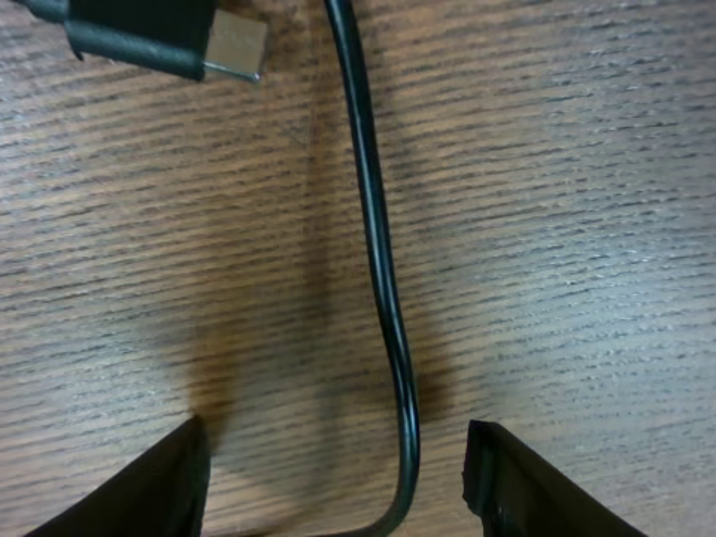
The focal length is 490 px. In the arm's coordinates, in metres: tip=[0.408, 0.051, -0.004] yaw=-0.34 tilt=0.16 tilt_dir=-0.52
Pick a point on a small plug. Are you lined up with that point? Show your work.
Small plug: at (179, 38)
Where the gripper would land: (339, 420)
Gap right in the picture ~ -0.021 m
Gap up in the picture ~ 0.072 m
Picture right, in the arm's axes = (cos(yaw), sin(yaw)) = (cos(-0.34), sin(-0.34)) = (0.943, -0.333)
Picture up, in the arm's axes = (-sin(yaw), cos(yaw)) = (0.333, 0.943)
Move = gap right * picture right + gap up * picture up = -0.021 * (0.943, -0.333) + 0.072 * (0.333, 0.943) = (0.004, 0.075) m
Goal = tip + move = (0.408, 0.051) + (0.004, 0.075) = (0.412, 0.126) m
Length of the move = sqrt(0.004**2 + 0.075**2) = 0.075 m
Lined up (within 0.02 m)? 0.075 >= 0.02, so no
